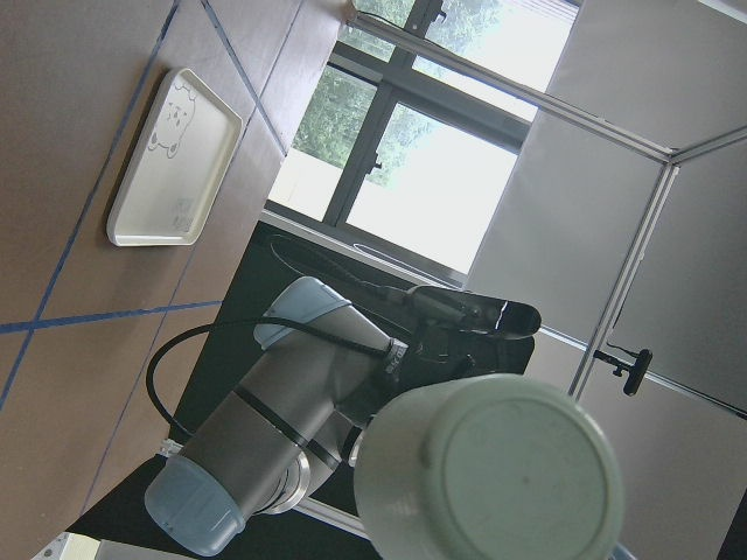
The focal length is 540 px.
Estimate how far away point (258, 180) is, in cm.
119.3
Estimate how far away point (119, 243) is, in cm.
64.0
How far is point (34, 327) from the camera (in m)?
0.554
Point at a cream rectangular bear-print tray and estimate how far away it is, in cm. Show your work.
Location: (182, 154)
Edges: (146, 244), (209, 89)
Size in pixels = sqrt((209 - 146)^2 + (244 - 89)^2) = 167 px
Physical size: about 22.3 cm
Distance = focal length * physical size / size in pixels = 540 * 22.3 / 167 = 72.1 cm
